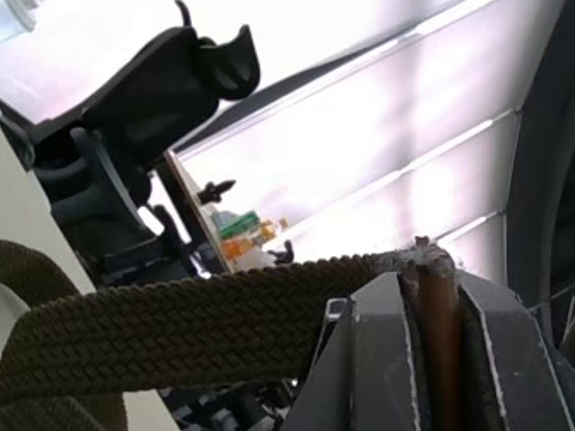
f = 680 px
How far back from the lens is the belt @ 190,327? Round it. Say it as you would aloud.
Sixteen centimetres

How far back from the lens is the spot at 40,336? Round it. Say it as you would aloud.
Eighteen centimetres

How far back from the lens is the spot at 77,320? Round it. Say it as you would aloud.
Eighteen centimetres

